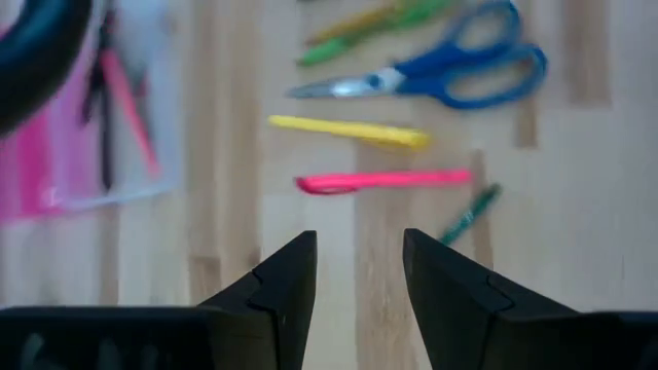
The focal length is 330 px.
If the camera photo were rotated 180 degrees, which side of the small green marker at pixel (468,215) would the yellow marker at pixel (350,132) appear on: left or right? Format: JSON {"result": "right"}
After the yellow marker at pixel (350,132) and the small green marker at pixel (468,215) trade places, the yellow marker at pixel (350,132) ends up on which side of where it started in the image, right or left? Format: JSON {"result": "right"}
